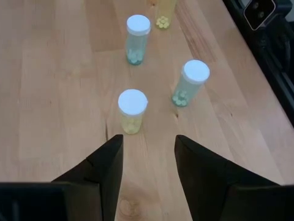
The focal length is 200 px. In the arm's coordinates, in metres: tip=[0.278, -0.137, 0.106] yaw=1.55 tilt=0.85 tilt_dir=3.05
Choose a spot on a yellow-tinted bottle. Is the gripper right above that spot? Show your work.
Yellow-tinted bottle: at (133, 110)
Going straight down, the gripper lands at: (132, 182)
Offset right in the image ≈ -0.004 m
Offset up in the image ≈ 0.053 m
Image right, in the arm's axes = (cos(yaw), sin(yaw)) = (cos(1.55), sin(1.55)) = (0.021, 1.000)
Image up, in the arm's axes = (-sin(yaw), cos(yaw)) = (-1.000, 0.021)
Move = offset right * image right + offset up * image up = -0.004 * (0.021, 1.000) + 0.053 * (-1.000, 0.021) = (-0.053, -0.003) m
Goal = tip + move = (0.278, -0.137) + (-0.053, -0.003) = (0.225, -0.140) m
Distance to move = sqrt((-0.053)^2 + (-0.003)^2) = 0.053 m
Lined up (within 0.02 m)? 0.053 >= 0.02, so no
